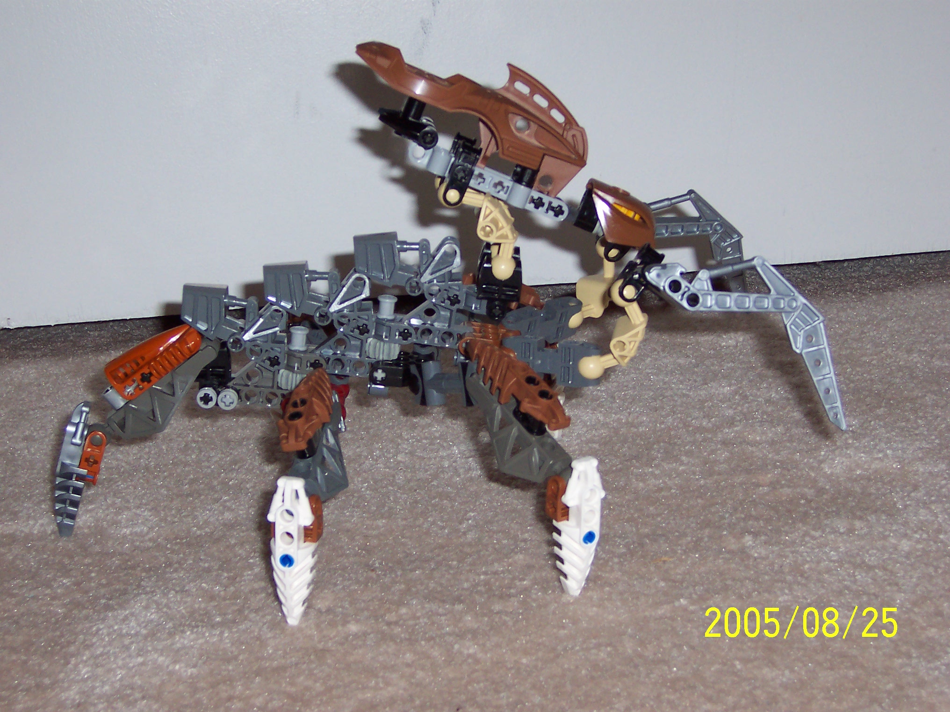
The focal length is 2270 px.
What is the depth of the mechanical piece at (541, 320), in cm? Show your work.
Edge pixels: (501, 323), (581, 301)
Physical span ≈ 3.2 cm
Span in pixels = √((581 - 501)² + (323 - 301)²) = 83 px
Depth = focal length · physical span / span in pixels = 2270 · 3.2 / 83 = 87.5 cm
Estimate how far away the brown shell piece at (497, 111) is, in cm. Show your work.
Edge pixels: (372, 41), (557, 195)
Physical span ≈ 8.9 cm
Span in pixels = √((557 - 372)² + (195 - 41)²) = 241 px
Depth = focal length · physical span / span in pixels = 2270 · 8.9 / 241 = 83.8 cm
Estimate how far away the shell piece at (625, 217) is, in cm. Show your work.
Edge pixels: (590, 179), (652, 244)
Physical span ≈ 3.4 cm
Span in pixels = √((652 - 590)² + (244 - 179)²) = 90 px
Depth = focal length · physical span / span in pixels = 2270 · 3.4 / 90 = 85.8 cm
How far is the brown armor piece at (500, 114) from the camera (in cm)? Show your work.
Edge pixels: (368, 42), (555, 196)
Physical span ≈ 9.0 cm
Span in pixels = √((555 - 368)² + (196 - 42)²) = 242 px
Depth = focal length · physical span / span in pixels = 2270 · 9.0 / 242 = 84.4 cm
